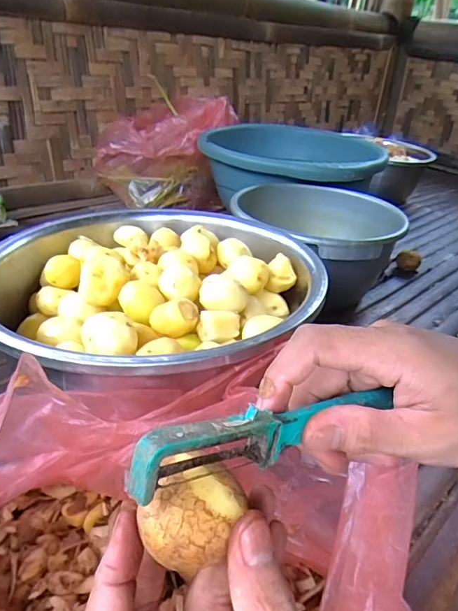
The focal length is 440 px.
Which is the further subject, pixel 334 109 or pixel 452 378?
pixel 334 109

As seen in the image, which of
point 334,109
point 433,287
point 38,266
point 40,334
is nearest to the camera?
point 40,334

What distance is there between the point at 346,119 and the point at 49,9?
0.932m

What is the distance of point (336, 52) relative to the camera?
1.260 m

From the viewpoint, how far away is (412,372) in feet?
0.618

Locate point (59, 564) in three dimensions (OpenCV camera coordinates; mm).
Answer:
(-99, 151, 262)

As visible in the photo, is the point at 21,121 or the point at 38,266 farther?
the point at 21,121

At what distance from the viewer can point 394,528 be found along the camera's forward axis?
0.760 feet

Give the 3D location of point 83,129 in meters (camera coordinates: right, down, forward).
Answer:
(-0.281, -0.340, 0.841)

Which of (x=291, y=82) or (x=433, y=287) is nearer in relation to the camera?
(x=433, y=287)

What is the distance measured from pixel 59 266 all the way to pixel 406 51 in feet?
4.757

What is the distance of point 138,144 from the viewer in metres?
0.815

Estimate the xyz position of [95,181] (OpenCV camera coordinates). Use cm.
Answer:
(-27.0, -25.1, 88.4)

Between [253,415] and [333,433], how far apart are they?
3.9 cm

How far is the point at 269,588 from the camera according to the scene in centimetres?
14.5

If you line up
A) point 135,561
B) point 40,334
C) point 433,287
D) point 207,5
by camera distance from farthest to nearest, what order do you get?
point 207,5 → point 433,287 → point 40,334 → point 135,561

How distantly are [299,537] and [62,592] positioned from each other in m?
0.135

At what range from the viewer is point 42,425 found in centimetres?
24.3

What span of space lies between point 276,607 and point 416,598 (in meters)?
0.206

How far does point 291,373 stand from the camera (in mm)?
190

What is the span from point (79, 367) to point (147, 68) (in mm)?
798

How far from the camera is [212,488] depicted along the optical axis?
163mm

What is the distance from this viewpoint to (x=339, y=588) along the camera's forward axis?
8.45 inches
